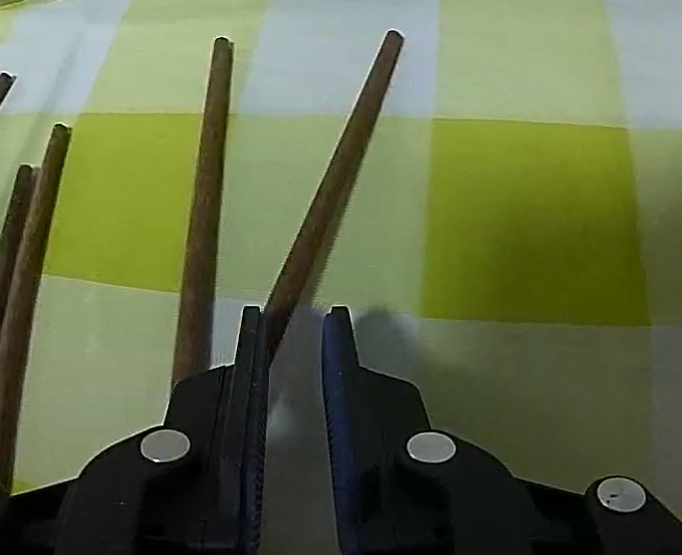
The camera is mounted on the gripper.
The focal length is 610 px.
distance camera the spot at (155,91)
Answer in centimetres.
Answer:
about 18.1 centimetres
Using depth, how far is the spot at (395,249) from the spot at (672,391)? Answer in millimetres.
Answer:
about 76 millimetres
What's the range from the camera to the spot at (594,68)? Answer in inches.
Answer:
about 6.4 inches
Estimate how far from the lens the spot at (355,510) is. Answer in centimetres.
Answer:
about 7.5 centimetres
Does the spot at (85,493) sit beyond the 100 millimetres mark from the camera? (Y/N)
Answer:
N
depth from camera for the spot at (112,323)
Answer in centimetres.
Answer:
about 15.2 centimetres
